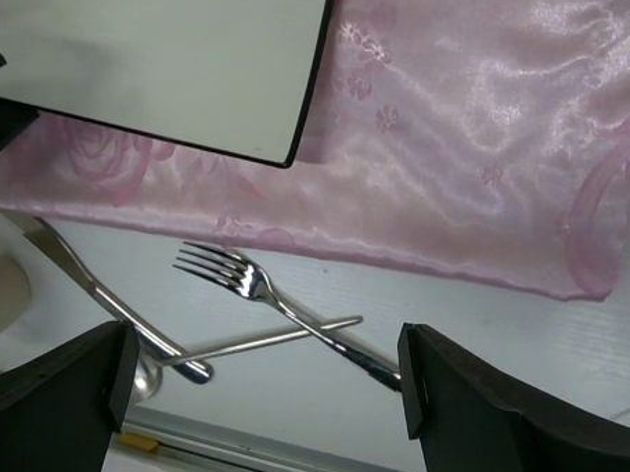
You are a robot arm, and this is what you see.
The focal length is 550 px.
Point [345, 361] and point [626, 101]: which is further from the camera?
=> Point [345, 361]
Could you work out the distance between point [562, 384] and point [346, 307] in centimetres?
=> 13.1 centimeters
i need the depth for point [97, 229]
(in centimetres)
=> 38.5 centimeters
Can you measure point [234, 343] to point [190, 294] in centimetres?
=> 4.6 centimeters
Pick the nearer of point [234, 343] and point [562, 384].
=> Point [562, 384]
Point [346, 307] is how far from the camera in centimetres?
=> 34.1 centimeters
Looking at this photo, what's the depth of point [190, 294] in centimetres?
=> 37.4 centimeters
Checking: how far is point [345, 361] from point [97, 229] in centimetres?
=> 20.0 centimeters
